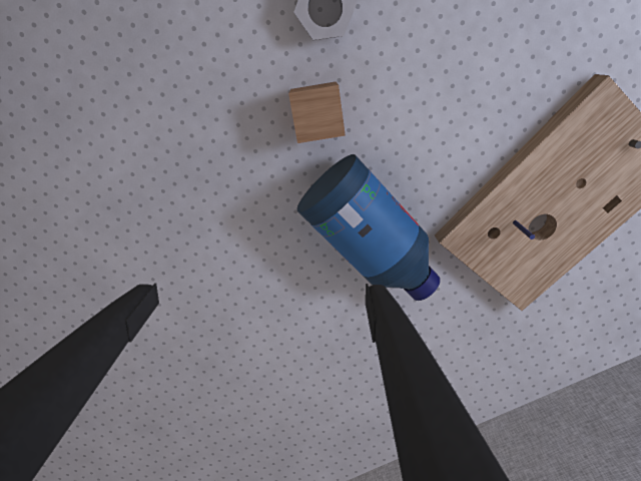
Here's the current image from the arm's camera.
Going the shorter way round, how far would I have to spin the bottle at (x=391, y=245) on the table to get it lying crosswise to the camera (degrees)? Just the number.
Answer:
47
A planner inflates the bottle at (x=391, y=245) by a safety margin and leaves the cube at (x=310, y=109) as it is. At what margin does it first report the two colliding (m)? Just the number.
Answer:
0.02
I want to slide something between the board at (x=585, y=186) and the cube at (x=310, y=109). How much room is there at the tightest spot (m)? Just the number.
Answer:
0.13
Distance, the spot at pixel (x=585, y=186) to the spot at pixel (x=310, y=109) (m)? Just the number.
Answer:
0.24
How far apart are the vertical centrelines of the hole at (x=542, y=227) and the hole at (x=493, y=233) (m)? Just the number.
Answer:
0.04
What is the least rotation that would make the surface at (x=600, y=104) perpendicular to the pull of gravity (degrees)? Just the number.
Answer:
0
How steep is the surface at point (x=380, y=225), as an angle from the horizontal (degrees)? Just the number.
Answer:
23
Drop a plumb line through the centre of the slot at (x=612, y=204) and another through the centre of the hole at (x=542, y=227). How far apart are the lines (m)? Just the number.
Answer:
0.06
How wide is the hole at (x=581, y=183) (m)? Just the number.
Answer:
0.01
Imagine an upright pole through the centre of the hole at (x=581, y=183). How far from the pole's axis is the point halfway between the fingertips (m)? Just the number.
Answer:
0.24
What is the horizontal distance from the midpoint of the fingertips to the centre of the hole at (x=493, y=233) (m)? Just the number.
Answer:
0.19
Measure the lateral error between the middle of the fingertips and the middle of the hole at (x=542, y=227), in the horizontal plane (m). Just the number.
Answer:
0.22
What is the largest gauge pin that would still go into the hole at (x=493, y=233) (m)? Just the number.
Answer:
0.01
